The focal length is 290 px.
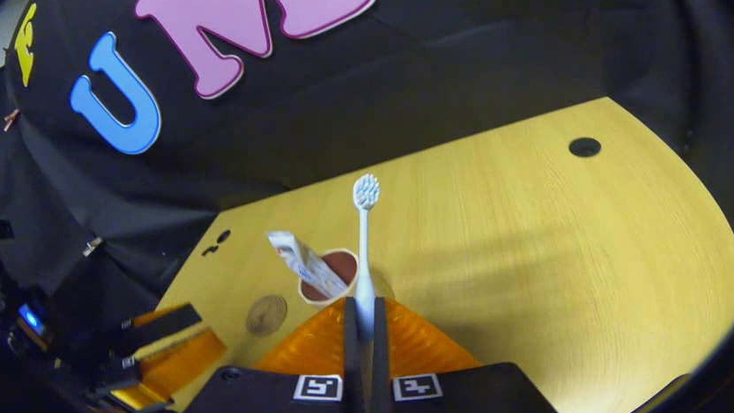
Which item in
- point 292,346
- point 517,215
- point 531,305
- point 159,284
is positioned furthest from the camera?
point 159,284

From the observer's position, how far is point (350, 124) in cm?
49.9

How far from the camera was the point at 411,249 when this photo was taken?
14.97 inches

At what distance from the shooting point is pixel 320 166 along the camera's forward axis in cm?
60.3

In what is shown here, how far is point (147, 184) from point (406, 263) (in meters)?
0.767

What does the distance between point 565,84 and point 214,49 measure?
0.625 metres

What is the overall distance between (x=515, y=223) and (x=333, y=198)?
36.7 cm

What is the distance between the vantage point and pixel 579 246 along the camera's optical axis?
9.70 inches

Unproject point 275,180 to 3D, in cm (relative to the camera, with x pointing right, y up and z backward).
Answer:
(-22.0, 6.6, -65.0)

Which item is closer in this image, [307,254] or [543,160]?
[307,254]

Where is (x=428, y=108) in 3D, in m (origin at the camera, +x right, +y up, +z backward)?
(0.110, 0.193, -0.461)

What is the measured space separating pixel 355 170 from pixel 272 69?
0.298 meters

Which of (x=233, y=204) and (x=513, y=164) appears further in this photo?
(x=233, y=204)

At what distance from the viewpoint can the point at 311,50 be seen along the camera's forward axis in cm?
37.0

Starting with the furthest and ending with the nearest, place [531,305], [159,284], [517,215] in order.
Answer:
1. [159,284]
2. [517,215]
3. [531,305]

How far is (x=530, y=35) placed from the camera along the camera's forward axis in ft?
1.026

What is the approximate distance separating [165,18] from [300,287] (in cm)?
53.4

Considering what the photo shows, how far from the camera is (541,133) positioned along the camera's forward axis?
406mm

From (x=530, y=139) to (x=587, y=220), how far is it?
21.4cm

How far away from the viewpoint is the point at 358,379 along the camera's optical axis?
73 mm

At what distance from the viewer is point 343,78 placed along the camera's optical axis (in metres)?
0.415

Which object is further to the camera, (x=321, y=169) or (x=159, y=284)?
(x=159, y=284)

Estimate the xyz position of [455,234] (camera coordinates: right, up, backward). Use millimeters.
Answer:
(117, -44, -360)
